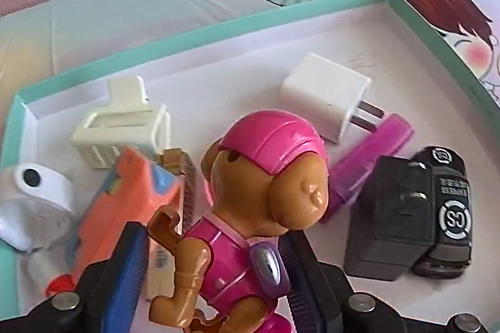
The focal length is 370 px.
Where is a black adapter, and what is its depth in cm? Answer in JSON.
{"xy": [388, 222], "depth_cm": 12.5}
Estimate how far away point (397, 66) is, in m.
0.233
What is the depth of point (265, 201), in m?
0.102
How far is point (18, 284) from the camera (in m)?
0.170
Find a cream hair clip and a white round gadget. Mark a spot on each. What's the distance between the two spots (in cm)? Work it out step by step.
Cream hair clip: pixel (121, 125), depth ≈ 20.8 cm
White round gadget: pixel (29, 201), depth ≈ 15.7 cm
Offset across the image ≈ 5.0 cm
Depth offset = 20.8 − 15.7 = 5.1 cm
Total distance = √(offset across the image² + depth offset²) = √(5.0² + 5.1²) = 7.1 cm
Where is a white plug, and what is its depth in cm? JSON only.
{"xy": [325, 93], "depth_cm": 19.6}
